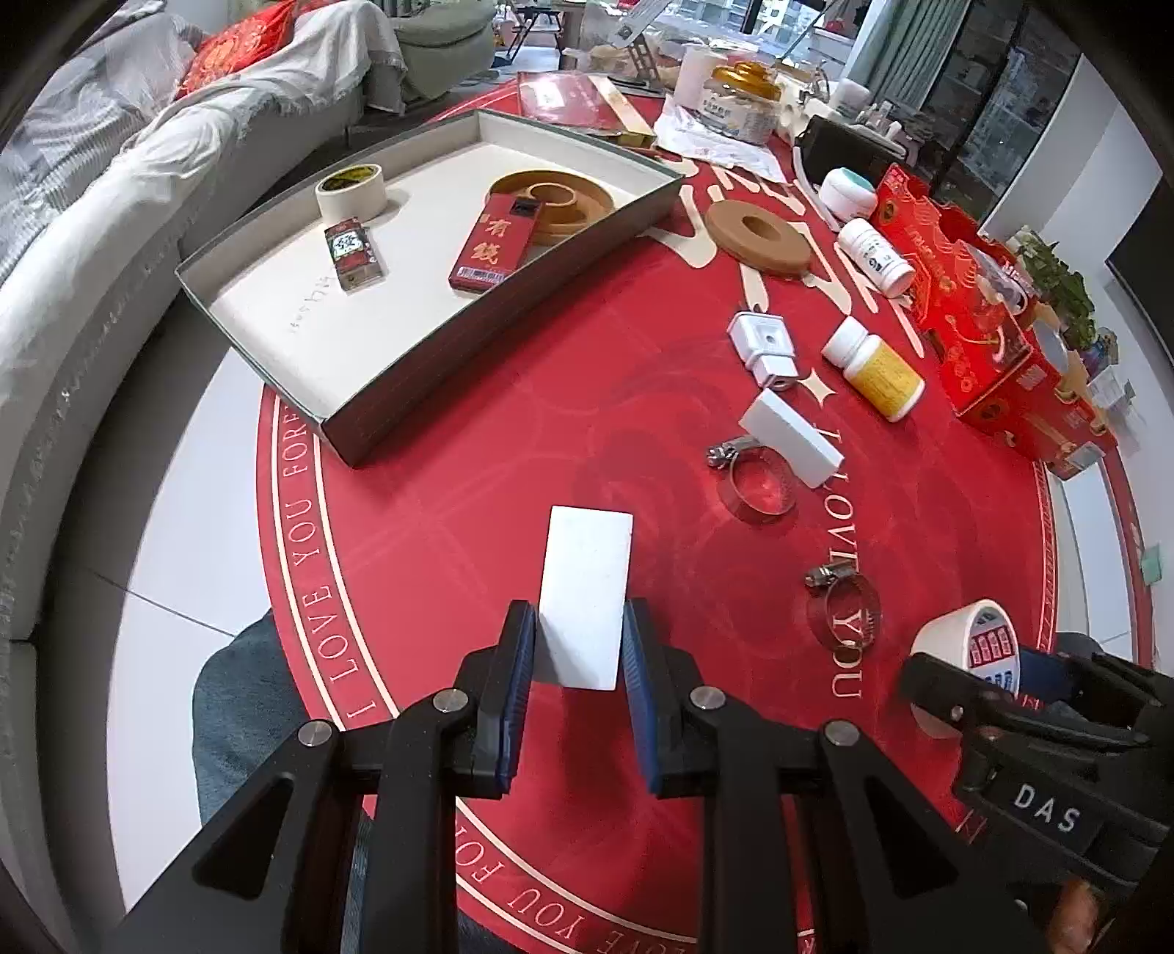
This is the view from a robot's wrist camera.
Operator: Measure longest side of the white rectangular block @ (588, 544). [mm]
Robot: close to 50 millimeters
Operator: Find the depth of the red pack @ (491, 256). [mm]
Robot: 208 millimeters, roughly.
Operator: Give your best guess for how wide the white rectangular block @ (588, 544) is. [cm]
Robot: 2.3 centimeters
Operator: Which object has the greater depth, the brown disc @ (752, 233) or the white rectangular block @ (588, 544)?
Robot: That would be the brown disc.
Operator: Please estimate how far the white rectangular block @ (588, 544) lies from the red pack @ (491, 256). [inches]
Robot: Roughly 6.7 inches.
